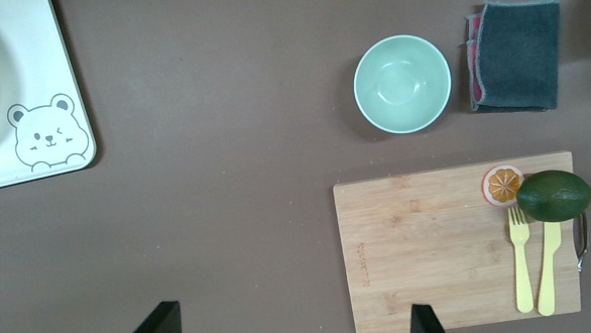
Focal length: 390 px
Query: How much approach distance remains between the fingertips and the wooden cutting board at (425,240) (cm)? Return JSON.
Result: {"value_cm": 38.3}
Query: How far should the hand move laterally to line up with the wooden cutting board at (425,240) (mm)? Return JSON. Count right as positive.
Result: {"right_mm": 156}
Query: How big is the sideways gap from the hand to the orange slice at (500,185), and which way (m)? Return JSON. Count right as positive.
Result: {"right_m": 0.254}
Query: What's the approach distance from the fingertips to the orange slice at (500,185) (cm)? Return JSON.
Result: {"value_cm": 36.9}
